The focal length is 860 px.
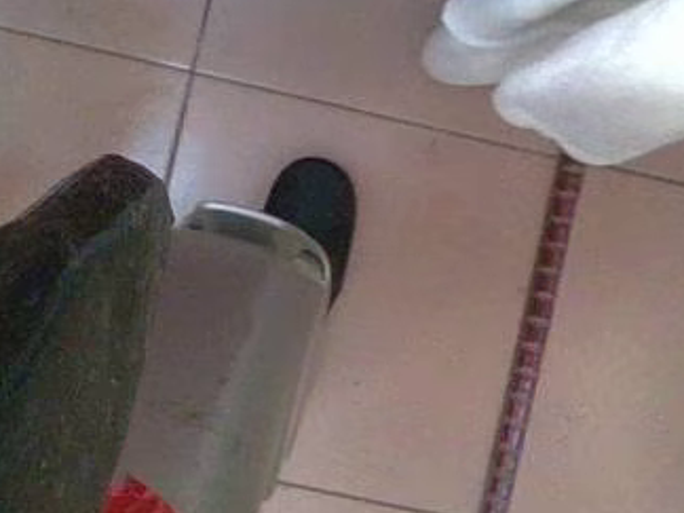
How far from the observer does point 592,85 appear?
11.64 inches

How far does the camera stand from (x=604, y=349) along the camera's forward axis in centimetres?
69.4

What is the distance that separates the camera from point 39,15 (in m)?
0.630

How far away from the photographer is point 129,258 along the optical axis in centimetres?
8.6

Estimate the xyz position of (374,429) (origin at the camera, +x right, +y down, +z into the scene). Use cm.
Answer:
(2.6, 13.6, 69.7)

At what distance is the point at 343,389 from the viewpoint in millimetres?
691

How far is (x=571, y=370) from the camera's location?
27.39 inches

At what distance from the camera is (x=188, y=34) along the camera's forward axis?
642mm

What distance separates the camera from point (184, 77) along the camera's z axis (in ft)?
2.135

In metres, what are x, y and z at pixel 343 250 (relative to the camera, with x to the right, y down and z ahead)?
(0.000, -0.007, 0.663)

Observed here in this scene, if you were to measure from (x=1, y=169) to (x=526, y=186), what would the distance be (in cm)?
41.2

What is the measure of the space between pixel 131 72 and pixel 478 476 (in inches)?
16.59

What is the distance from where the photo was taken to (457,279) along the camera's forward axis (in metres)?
0.682

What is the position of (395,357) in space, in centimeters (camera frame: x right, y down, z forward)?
(4.3, 7.9, 69.0)
